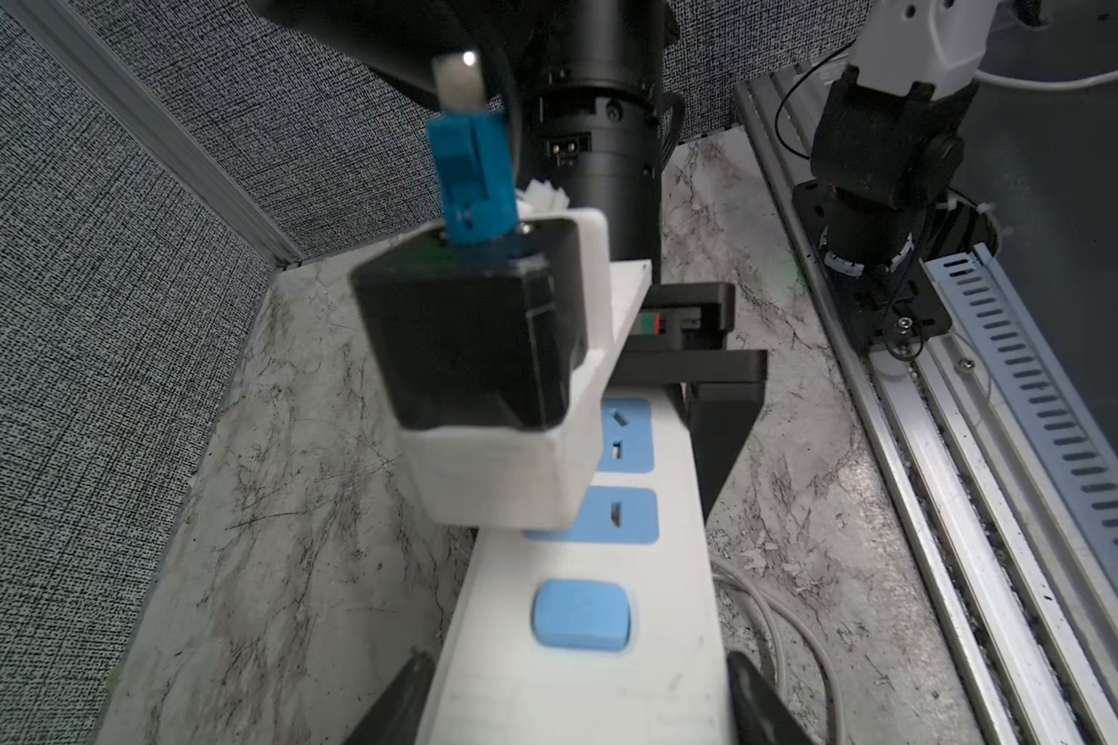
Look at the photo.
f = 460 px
Q: Depth of the white power strip at x=552, y=731 from the viewer?
A: Depth: 0.081 m.
Q: Depth of the blue button at x=580, y=609 from the viewer?
A: Depth: 0.094 m.
Q: Estimate the physical length of the blue button at x=580, y=609 from the picture.
A: Around 0.020 m long.
